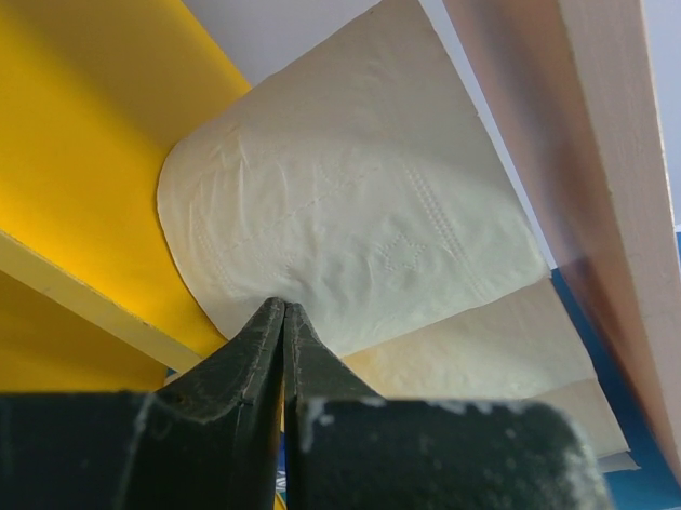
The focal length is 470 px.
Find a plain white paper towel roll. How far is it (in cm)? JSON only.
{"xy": [338, 202], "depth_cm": 13.6}
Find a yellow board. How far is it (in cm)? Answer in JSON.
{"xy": [27, 94], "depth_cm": 12.9}
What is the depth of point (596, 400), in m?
0.244
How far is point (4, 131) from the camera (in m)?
0.118
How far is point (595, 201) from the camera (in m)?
0.121
